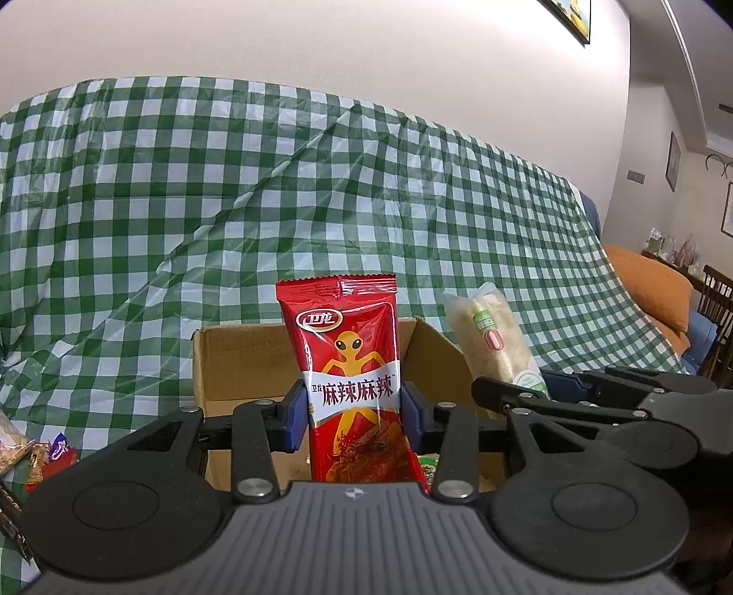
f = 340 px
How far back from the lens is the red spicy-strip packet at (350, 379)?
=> 15.6 cm.
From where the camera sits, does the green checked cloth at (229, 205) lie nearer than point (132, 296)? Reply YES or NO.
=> NO.
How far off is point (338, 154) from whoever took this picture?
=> 58.6 cm.
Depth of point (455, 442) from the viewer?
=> 7.9 cm.
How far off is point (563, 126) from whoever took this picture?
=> 109.6 cm.
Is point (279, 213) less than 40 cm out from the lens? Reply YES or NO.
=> NO.
